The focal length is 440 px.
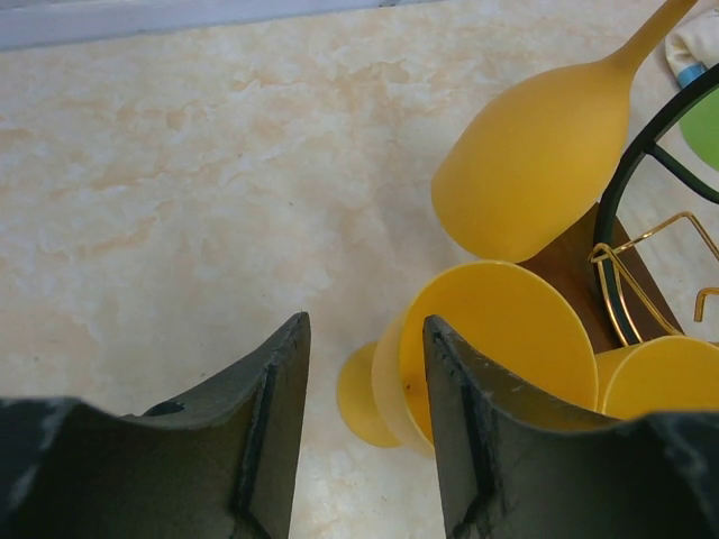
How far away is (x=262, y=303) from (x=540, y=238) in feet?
0.633

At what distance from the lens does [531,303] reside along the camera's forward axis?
182 mm

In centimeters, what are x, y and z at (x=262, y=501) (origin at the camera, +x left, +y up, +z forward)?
(2.0, -4.5, 8.5)

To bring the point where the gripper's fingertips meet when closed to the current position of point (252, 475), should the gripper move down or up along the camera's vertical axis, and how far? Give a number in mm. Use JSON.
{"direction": "down", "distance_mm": 17}

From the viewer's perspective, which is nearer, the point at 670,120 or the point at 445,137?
the point at 670,120

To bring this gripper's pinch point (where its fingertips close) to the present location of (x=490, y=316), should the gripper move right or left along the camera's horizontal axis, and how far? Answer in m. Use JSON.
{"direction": "right", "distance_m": 0.055}

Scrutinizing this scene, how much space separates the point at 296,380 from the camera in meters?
0.121

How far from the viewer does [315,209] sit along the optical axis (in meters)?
0.351

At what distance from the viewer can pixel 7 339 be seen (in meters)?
0.280

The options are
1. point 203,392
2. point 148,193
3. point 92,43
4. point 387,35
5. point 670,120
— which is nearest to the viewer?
point 203,392

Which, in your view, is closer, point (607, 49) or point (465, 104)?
point (465, 104)

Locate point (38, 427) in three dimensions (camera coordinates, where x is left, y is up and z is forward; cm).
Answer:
(2.5, -1.2, 3.4)

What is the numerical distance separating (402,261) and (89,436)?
1.041 ft

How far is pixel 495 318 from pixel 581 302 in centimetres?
19.8

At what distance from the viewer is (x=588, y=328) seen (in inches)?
13.71

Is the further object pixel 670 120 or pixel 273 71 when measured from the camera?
pixel 273 71

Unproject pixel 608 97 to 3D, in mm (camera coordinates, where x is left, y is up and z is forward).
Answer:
(-100, 71, 179)

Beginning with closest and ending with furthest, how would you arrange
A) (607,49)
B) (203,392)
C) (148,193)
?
1. (203,392)
2. (148,193)
3. (607,49)

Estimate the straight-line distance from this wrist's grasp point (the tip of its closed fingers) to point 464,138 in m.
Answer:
0.130

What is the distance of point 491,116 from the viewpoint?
0.210 m

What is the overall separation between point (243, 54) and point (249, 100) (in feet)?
0.163

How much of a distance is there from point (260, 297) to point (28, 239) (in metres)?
0.164

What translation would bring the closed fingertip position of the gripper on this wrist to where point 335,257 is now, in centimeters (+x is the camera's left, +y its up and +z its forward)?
(2.4, 2.9, 19.2)

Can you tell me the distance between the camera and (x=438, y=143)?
39.5 cm

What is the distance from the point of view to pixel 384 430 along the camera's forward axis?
30.5 cm

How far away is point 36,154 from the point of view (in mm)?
322

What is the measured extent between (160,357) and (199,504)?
0.860ft
